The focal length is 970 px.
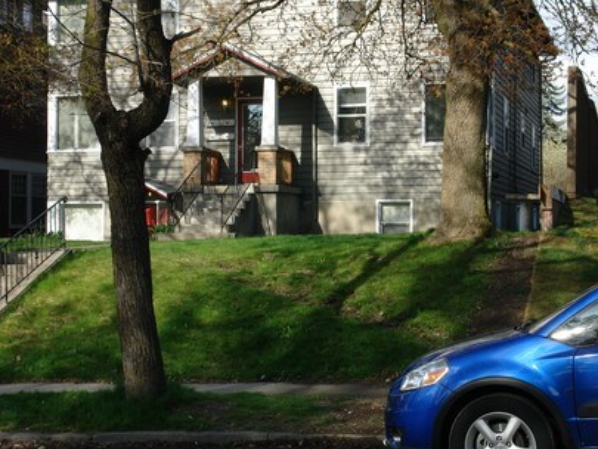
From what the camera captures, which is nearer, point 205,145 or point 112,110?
point 112,110

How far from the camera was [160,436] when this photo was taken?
363 inches

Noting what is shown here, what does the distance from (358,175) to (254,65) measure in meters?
3.87

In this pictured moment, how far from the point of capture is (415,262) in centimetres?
1496

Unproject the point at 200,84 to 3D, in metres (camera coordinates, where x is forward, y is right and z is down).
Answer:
(23.72, -2.42, -3.41)

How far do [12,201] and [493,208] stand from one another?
15347 mm

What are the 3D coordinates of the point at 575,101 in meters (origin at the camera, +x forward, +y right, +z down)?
(19.09, 5.43, -2.43)

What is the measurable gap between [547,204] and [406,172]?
7.46 metres

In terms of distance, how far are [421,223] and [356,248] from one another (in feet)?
27.0

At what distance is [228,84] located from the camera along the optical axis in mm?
24889

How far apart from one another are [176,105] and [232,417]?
16.7m

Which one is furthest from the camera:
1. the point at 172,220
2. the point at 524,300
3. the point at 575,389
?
the point at 172,220

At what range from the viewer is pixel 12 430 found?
975 centimetres

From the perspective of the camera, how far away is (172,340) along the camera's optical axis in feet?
43.4

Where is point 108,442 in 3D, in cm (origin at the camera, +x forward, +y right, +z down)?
(926, -180, 205)

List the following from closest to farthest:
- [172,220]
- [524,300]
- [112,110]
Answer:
1. [112,110]
2. [524,300]
3. [172,220]

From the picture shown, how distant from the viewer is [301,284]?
14746mm

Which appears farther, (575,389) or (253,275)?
(253,275)

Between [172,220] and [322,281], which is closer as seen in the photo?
[322,281]

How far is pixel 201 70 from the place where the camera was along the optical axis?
17333 mm

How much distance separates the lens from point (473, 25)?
50.0ft

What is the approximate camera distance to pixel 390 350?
12.2 meters

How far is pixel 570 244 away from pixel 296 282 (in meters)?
4.48
